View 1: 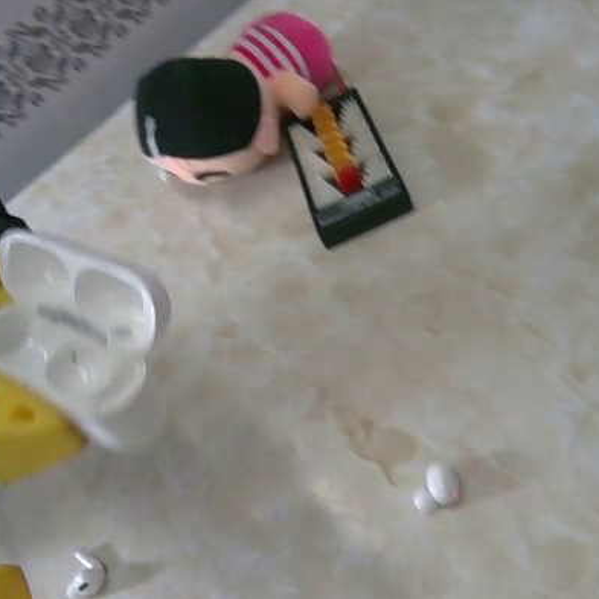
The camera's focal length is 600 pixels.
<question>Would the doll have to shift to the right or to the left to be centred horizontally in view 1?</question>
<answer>right</answer>
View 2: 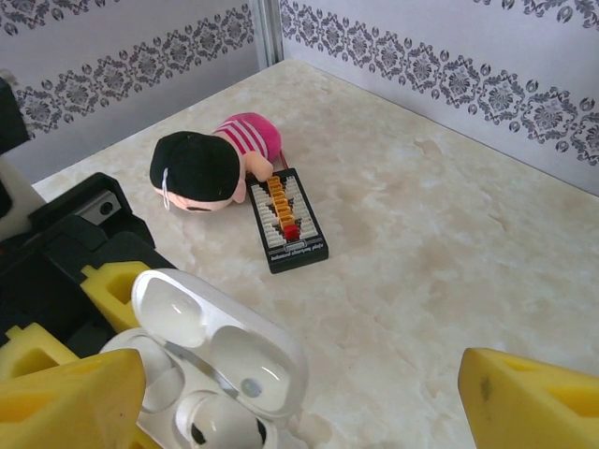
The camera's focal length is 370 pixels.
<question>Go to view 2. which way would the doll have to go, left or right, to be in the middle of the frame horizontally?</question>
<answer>right</answer>
